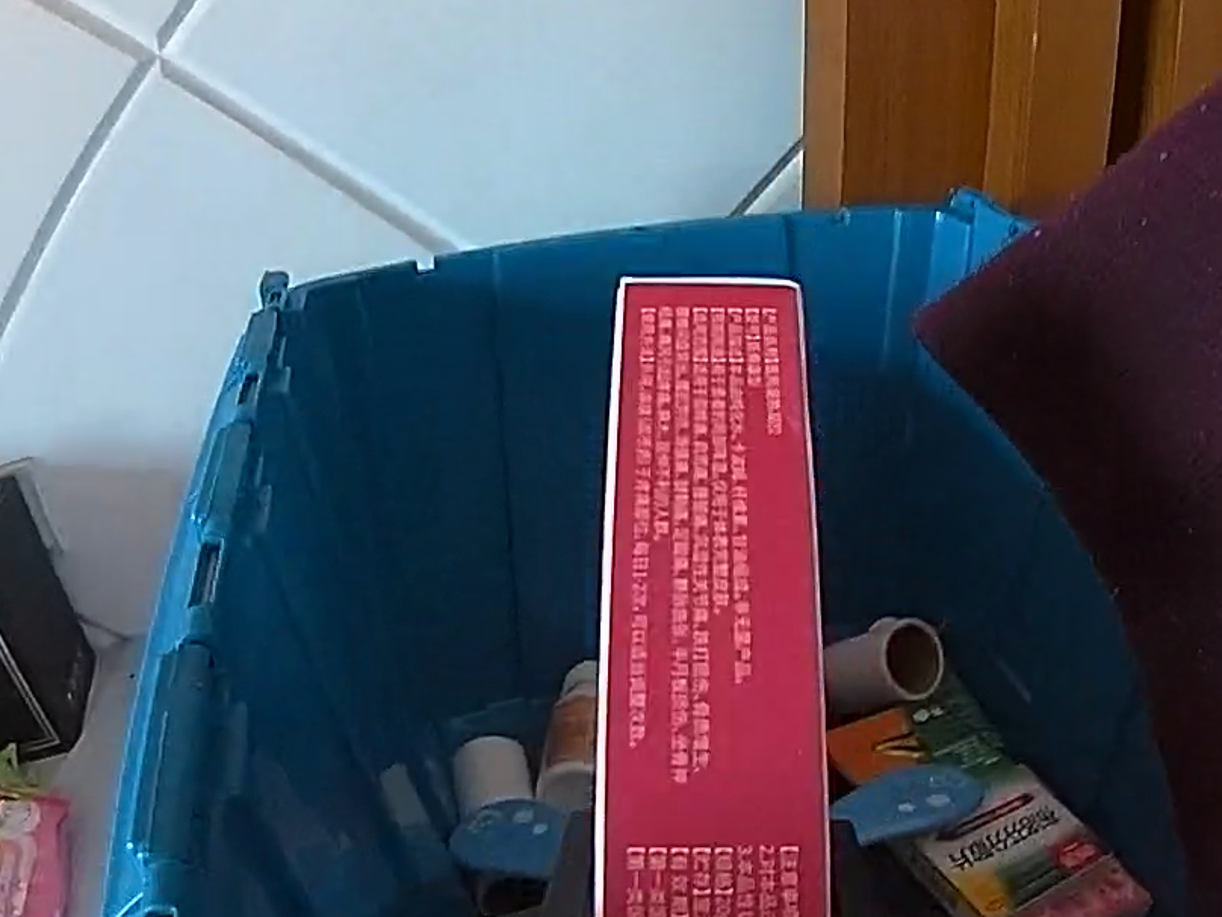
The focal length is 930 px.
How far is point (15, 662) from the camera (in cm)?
50.7
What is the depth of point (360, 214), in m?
0.552
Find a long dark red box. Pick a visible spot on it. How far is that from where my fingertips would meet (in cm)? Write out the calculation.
Where the fingertips would meet: at (690, 842), depth ≈ 13.1 cm
Long dark red box: at (708, 734), depth ≈ 11.0 cm
Forward = object depth - fingertip depth = 11.0 - 13.1 = -2.1 cm
Right of the fingertips ≈ 0.2 cm
Down from the fingertips ≈ -1.9 cm
Total distance = √(forward² + right² + down²) = √((-2.1)² + 0.2² + (-1.9)²) = 2.8 cm
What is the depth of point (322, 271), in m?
0.568
